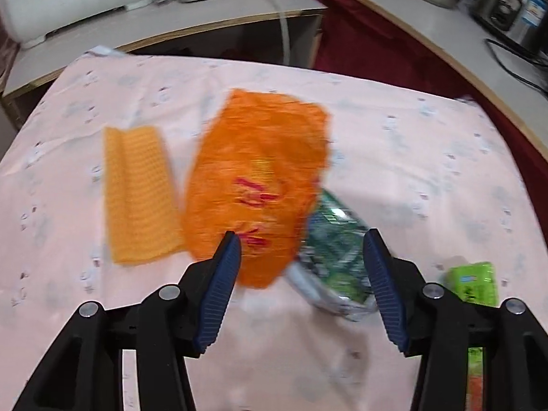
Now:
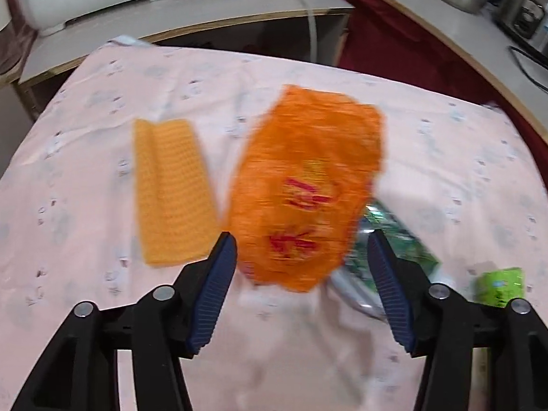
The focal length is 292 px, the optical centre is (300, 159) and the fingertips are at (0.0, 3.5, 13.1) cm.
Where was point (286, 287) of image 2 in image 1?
[243, 284]
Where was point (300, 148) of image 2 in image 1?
[248, 148]
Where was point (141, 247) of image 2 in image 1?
[110, 247]
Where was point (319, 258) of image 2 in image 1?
[270, 255]
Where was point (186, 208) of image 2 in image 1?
[151, 210]
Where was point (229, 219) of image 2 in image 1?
[185, 219]
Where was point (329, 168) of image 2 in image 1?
[275, 167]
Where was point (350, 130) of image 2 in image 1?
[294, 129]
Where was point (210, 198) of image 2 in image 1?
[172, 200]
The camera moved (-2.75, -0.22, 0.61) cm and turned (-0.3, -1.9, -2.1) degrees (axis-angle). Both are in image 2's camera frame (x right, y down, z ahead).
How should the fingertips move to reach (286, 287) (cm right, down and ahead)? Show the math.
Match in image 1: (243, 284)
Lens distortion: too large to triangulate
Estimated depth ~ 18.6 cm
Right of the camera ~ -1.0 cm
Down from the camera ~ 8.8 cm
From the fingertips = (right, down, depth) - fingertips = (-1.0, 8.8, 18.6) - (0.0, 3.5, 13.1) = (-1.0, 5.3, 5.5) cm
Would closing now pinch that exact spot? no
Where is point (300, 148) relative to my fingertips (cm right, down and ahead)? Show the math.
Match in image 1: (248, 148)
Lens distortion: small
With the camera's turn undone = (248, 148) rotated by (0.3, 1.9, 2.1) degrees = (258, 145)
Parallax in x = 258 - 300 = -42 px
Pixels from centre = 258 - 300 = -42 px
Depth = (focal length * move right - pixels from centre * move ahead) / parallax = (292 * (-2.75) - (-42) * 0.61) / (-42) = (-803 - (-25.62)) / (-42) = -777.38 / (-42) = 18.5 cm
Right of the camera = (x - centre x) * depth / focal length = (300 - 300) * 18.5 / 292 = 0.0 cm
Down from the camera = (y - centre y) * depth / focal length = (148 - 159) * 18.5 / 292 = -0.7 cm
From the fingertips = (right, down, depth) - fingertips = (0.0, -0.7, 18.5) - (0.0, 3.5, 13.1) = (0.0, -4.2, 5.4) cm
Would closing now pinch that exact spot? no
